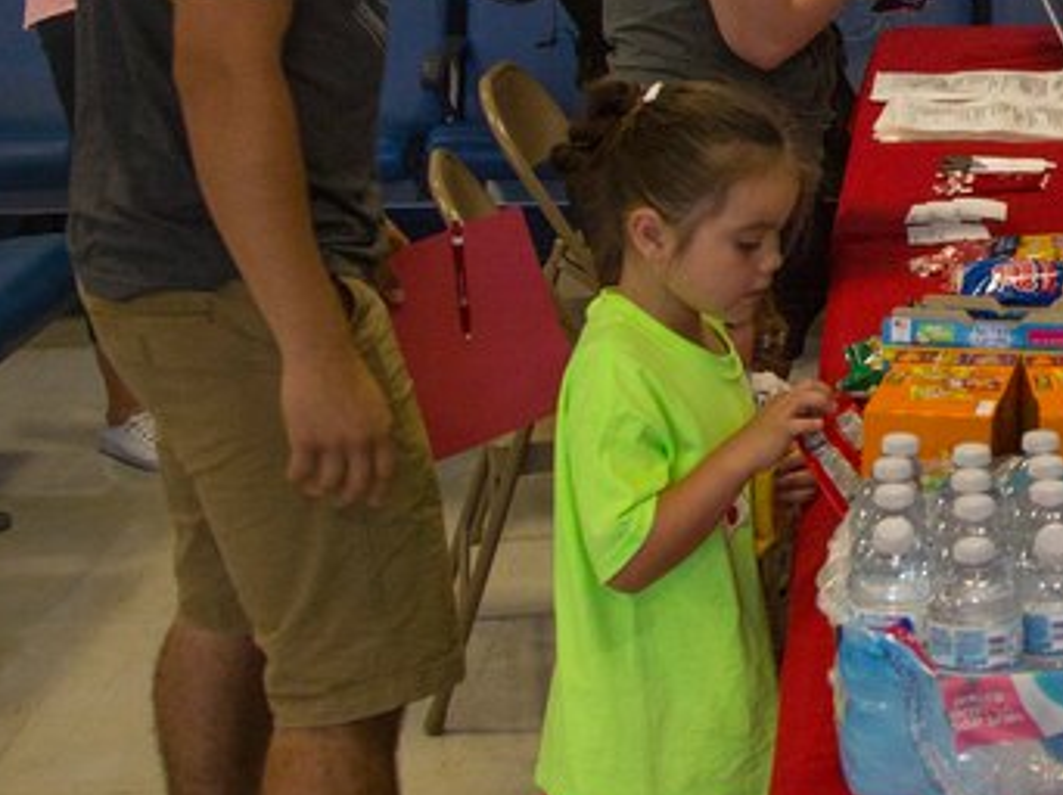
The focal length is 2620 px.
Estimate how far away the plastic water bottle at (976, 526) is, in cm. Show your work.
Opposite edges: (973, 493), (973, 569)
Real span ≈ 5.4 cm
Apparent span = 569 - 493 = 76 px
Depth = focal length · real span / apparent span = 2620 · 5.4 / 76 = 186.2 cm
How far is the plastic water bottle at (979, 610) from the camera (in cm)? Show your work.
Opposite edges: (972, 532), (972, 673)
Real span ≈ 9.5 cm
Apparent span = 673 - 532 = 141 px
Depth = focal length · real span / apparent span = 2620 · 9.5 / 141 = 176.5 cm
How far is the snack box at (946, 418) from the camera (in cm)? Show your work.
Opposite edges: (862, 414), (1029, 402)
Real span ≈ 14.8 cm
Apparent span = √((1029 - 862)² + (414 - 402)²) = 167 px
Depth = focal length · real span / apparent span = 2620 · 14.8 / 167 = 232.2 cm
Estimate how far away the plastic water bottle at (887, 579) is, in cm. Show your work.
Opposite edges: (887, 514), (887, 627)
Real span ≈ 8.0 cm
Apparent span = 627 - 514 = 113 px
Depth = focal length · real span / apparent span = 2620 · 8.0 / 113 = 185.5 cm
